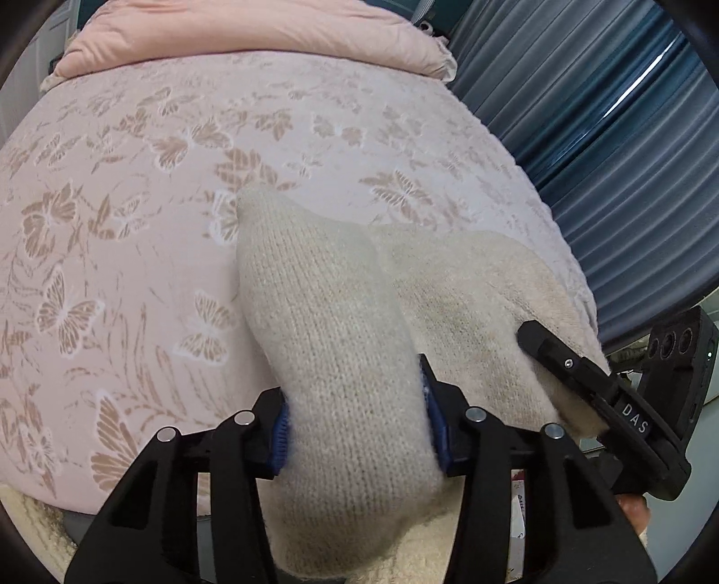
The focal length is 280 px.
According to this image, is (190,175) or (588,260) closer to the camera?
(190,175)

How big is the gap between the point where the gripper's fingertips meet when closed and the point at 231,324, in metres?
0.17

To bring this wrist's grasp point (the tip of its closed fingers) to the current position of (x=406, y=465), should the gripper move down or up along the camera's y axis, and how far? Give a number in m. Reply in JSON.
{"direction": "down", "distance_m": 0.018}

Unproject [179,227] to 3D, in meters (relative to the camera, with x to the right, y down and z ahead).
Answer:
(-0.216, -0.078, 0.277)

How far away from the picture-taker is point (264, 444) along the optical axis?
0.229 ft

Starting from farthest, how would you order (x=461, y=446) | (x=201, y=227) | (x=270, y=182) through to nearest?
(x=270, y=182) → (x=201, y=227) → (x=461, y=446)

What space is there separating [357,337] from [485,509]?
7.3 centimetres

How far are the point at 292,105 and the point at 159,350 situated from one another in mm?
532

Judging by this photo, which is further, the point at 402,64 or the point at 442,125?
the point at 402,64

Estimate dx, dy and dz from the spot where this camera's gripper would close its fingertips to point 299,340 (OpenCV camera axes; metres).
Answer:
(-0.022, -0.017, -0.029)

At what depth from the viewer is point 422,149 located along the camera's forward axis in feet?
1.96

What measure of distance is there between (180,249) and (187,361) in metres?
0.13

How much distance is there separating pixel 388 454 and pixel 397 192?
0.45 metres

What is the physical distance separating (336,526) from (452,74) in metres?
1.73

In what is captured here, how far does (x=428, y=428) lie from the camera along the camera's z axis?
0.273 feet

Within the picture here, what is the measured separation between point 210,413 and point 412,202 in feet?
1.44

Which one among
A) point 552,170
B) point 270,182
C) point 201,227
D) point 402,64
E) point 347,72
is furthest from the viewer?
point 552,170

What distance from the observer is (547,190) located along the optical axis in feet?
3.73

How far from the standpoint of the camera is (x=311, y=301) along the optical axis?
4.41 inches

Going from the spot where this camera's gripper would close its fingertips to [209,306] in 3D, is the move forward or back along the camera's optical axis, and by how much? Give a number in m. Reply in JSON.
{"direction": "forward", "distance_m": 0.121}

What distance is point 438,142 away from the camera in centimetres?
66.7

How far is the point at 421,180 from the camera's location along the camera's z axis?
0.52 meters

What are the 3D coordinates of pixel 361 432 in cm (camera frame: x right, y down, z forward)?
(0.1, 4.4, 7.9)

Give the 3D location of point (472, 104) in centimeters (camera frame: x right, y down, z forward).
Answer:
(76.1, -125.2, 143.0)

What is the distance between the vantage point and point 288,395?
0.09 meters

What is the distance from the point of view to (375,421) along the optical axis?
0.08m

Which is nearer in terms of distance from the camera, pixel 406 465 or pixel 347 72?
pixel 406 465
